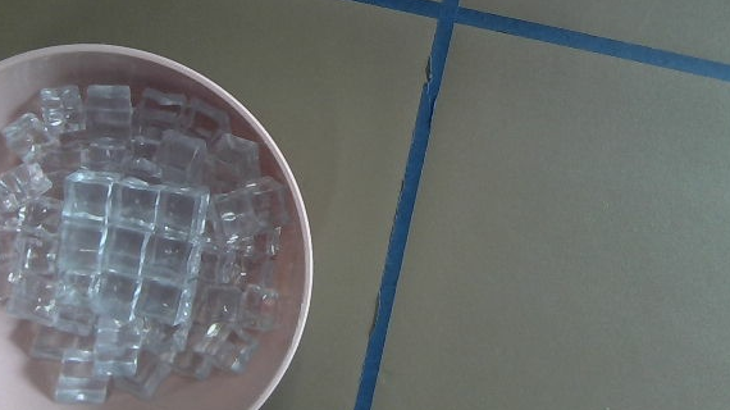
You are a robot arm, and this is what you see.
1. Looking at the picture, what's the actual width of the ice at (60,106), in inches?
I'd put it at 0.8 in.
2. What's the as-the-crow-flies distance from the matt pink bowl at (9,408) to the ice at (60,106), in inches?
6.1 in
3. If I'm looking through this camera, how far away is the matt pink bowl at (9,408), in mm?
Around 300 mm.
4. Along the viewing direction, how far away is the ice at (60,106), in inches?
Depth: 12.2 in.
